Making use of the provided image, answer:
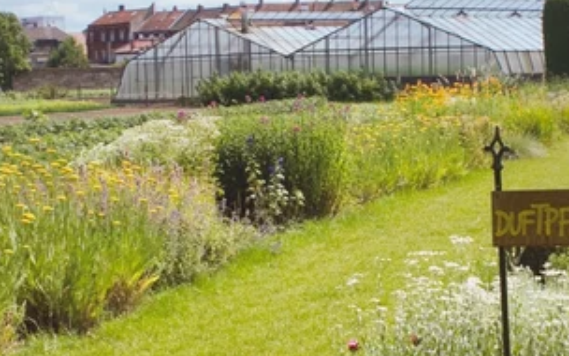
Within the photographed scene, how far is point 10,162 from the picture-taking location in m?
9.26

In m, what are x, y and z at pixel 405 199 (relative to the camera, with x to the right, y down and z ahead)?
(1.33, 0.24, 12.17)

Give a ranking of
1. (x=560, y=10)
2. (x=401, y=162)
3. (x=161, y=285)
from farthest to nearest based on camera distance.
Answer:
(x=560, y=10) → (x=401, y=162) → (x=161, y=285)

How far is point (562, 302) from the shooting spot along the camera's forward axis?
505cm

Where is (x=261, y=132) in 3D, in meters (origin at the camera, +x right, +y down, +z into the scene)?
(-0.22, -0.44, 10.77)

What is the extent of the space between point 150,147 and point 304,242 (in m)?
2.07

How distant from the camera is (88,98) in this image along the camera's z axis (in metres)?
43.2

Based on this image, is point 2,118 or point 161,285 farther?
point 2,118

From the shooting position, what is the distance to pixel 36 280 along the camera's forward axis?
6589 millimetres

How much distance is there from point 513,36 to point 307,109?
908 inches

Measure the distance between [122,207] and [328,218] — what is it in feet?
11.7

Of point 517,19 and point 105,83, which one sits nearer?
point 517,19

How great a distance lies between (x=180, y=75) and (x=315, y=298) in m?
29.4

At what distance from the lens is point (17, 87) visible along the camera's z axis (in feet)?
162

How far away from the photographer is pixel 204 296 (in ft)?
25.2

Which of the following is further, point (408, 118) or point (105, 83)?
point (105, 83)

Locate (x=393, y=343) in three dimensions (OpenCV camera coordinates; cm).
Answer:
(52, 78, 519)

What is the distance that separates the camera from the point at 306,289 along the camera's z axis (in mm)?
7843

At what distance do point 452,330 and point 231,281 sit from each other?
10.9 ft

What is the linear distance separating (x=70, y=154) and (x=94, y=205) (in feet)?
11.8

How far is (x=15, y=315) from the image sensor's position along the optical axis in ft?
20.4

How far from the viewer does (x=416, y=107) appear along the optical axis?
16.7 meters

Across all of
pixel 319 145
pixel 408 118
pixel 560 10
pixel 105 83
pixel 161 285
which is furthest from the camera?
pixel 105 83
